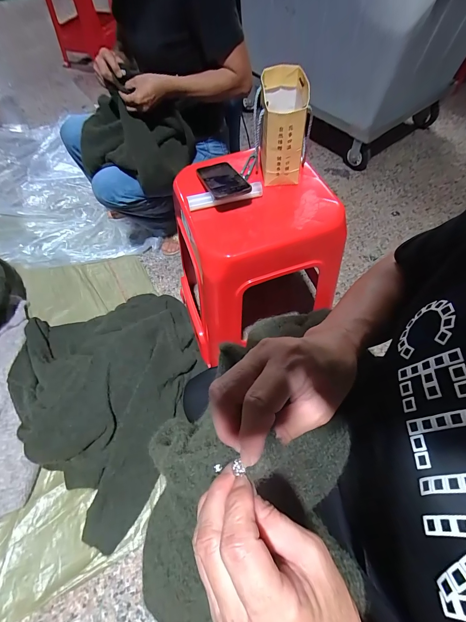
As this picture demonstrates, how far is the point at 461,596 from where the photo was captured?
0.15m

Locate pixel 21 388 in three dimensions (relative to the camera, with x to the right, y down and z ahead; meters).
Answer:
(-0.612, 0.224, 0.852)

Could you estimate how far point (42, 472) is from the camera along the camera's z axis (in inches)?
32.30

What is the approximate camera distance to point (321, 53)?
3.692 ft

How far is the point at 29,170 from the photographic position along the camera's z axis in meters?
1.53

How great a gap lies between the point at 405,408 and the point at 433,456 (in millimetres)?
35

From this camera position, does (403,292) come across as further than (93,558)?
No

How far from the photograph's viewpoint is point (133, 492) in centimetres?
76.9

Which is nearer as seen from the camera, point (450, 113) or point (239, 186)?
point (239, 186)

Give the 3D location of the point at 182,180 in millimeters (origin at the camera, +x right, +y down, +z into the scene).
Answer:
(-115, -294, 685)

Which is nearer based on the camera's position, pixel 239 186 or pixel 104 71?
pixel 239 186

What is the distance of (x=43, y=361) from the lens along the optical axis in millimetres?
915

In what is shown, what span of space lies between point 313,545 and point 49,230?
1488 millimetres

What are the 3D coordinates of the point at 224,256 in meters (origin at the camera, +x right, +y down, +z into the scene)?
(-0.017, -0.101, 0.564)

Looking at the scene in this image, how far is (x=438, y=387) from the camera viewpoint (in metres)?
0.21

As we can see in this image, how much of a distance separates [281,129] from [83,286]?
92.8cm

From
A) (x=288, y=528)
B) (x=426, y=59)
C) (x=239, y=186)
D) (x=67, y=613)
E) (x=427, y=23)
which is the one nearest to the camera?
(x=288, y=528)

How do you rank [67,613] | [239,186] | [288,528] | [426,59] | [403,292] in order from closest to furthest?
[288,528] < [403,292] < [239,186] < [67,613] < [426,59]

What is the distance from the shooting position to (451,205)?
129.5 cm

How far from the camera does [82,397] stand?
757 millimetres

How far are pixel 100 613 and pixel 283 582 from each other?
85.2 cm

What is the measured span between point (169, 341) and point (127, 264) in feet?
1.60

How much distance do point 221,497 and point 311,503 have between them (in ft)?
0.65
